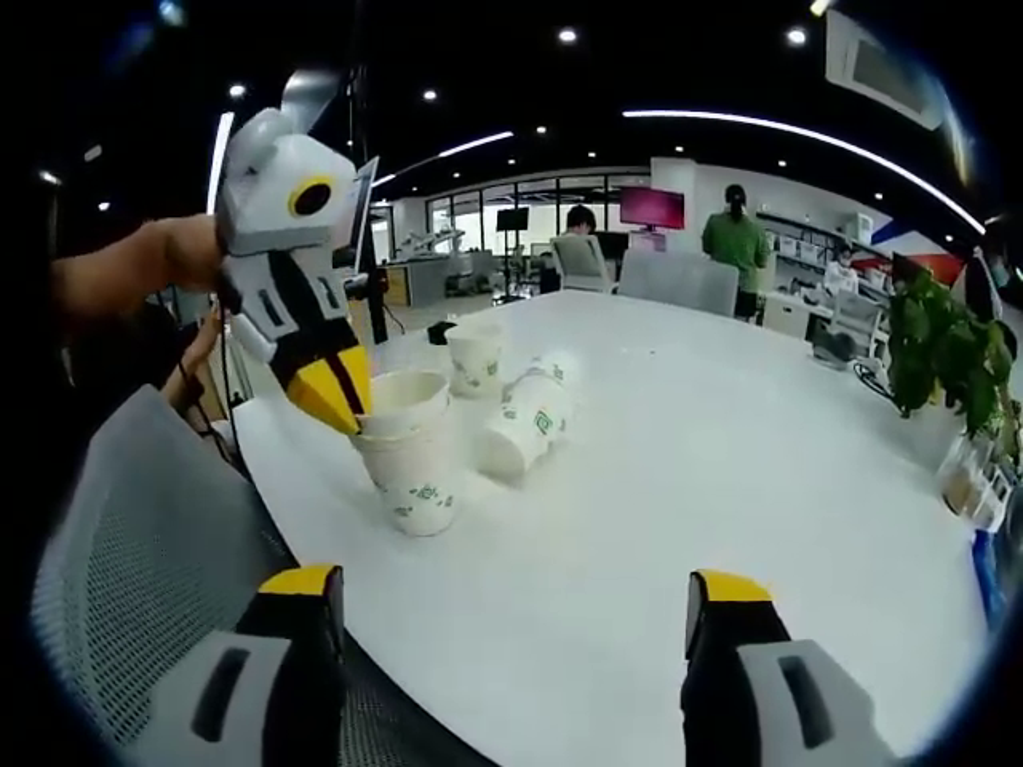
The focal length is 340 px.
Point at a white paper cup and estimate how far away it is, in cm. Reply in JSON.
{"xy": [473, 342], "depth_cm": 39.7}
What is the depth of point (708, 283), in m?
0.962
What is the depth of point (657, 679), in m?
0.127
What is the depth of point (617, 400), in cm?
42.4
